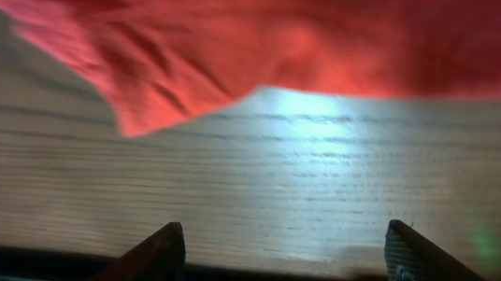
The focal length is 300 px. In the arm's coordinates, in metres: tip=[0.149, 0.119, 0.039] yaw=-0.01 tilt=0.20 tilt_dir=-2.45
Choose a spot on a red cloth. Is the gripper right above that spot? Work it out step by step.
Red cloth: pixel (178, 36)
Going straight down, the gripper lands at: (301, 147)
Error right in the picture: about -0.043 m
Error up in the picture: about 0.053 m
Picture right, in the arm's axes = (cos(yaw), sin(yaw)) = (cos(-0.01), sin(-0.01)) = (1.000, -0.010)
Picture up, in the arm's axes = (-sin(yaw), cos(yaw)) = (0.010, 1.000)
Move = error right * picture right + error up * picture up = -0.043 * (1.000, -0.010) + 0.053 * (0.010, 1.000) = (-0.042, 0.053) m
New position = tip + move = (0.149, 0.119) + (-0.042, 0.053) = (0.107, 0.172) m
Length of the move = sqrt((-0.042)^2 + 0.053^2) = 0.068 m
Lined up (within 0.02 m)? 0.068 >= 0.02, so no
